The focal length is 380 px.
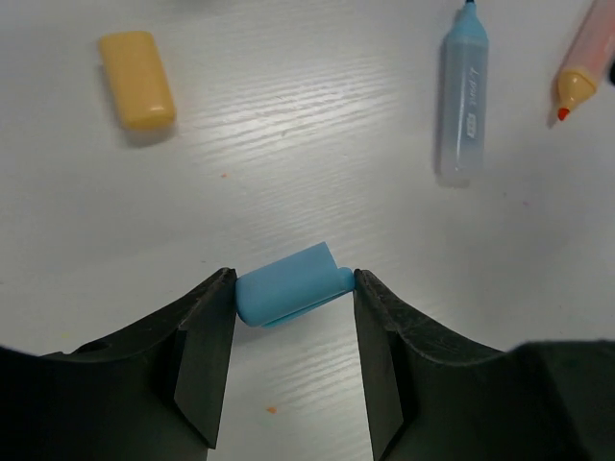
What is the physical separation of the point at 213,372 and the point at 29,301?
10.8 cm

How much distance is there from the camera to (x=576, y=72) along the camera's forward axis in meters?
0.219

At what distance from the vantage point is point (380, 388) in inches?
3.44

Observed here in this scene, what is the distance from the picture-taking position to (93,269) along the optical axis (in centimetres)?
16.6

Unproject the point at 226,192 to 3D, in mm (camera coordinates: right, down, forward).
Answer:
(-40, -21, 181)

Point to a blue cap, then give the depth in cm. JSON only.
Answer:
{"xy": [289, 288], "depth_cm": 13.8}

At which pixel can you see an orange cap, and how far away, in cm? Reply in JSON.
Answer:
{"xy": [137, 80], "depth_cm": 15.8}

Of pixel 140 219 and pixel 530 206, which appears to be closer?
pixel 140 219

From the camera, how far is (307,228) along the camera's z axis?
0.190m

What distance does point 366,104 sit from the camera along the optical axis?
0.200 meters

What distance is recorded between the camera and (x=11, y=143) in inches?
6.31

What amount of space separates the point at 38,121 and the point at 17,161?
0.78 inches

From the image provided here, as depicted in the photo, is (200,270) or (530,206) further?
(530,206)

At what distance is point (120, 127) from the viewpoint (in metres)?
0.171

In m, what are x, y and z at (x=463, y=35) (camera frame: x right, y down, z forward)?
(0.084, -0.110, 0.203)

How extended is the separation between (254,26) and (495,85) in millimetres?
142

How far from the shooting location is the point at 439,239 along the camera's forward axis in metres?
0.207

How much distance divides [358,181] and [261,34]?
0.292 feet

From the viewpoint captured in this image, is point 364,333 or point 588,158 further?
point 588,158
